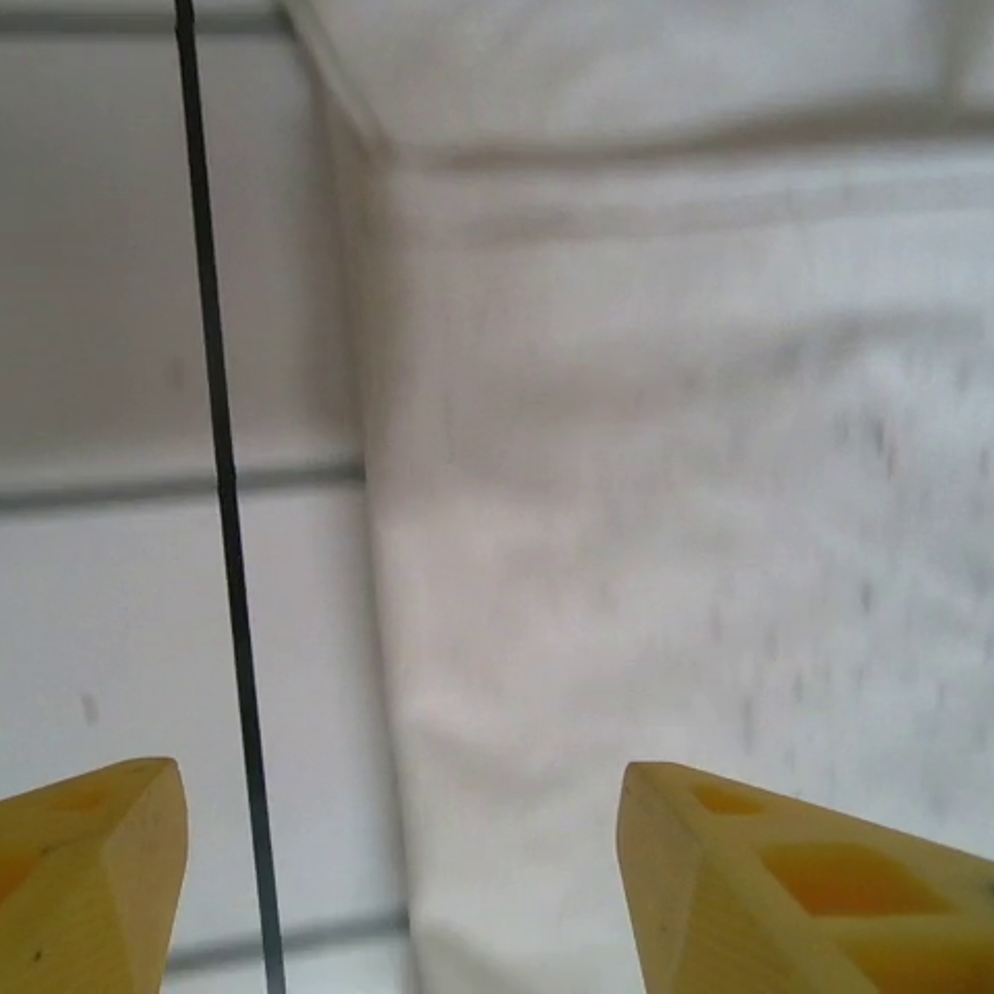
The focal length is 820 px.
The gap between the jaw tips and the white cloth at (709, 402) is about 13.8 cm.
